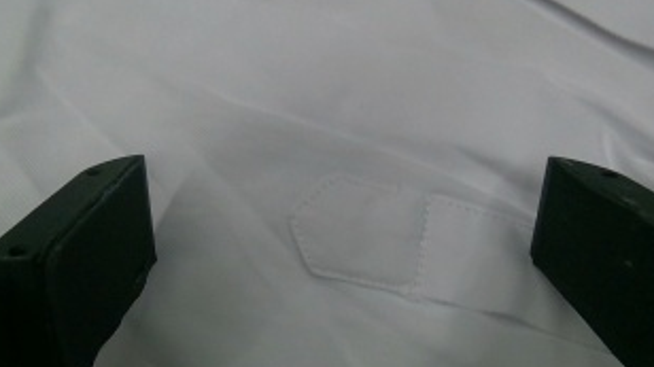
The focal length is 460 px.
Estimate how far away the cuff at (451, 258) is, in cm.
10.6
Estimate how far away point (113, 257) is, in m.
0.080
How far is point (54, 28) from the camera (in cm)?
15.2
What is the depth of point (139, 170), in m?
0.091
